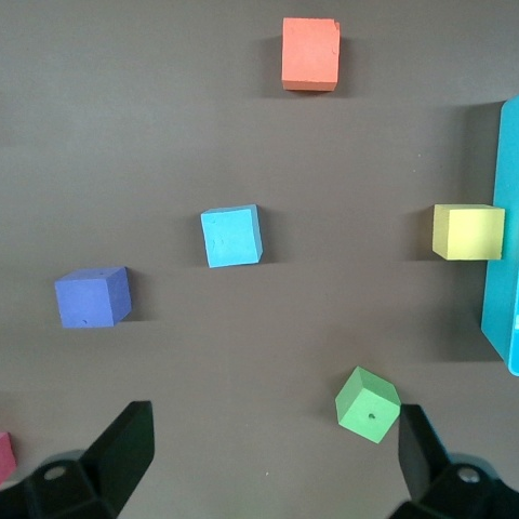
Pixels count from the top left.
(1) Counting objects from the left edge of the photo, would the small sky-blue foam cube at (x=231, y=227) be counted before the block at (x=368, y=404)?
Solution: yes
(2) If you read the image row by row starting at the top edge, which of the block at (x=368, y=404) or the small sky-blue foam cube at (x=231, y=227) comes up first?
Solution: the small sky-blue foam cube
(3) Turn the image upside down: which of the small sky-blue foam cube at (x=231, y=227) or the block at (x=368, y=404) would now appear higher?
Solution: the block
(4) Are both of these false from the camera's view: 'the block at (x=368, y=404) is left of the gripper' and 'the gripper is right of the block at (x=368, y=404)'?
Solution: yes
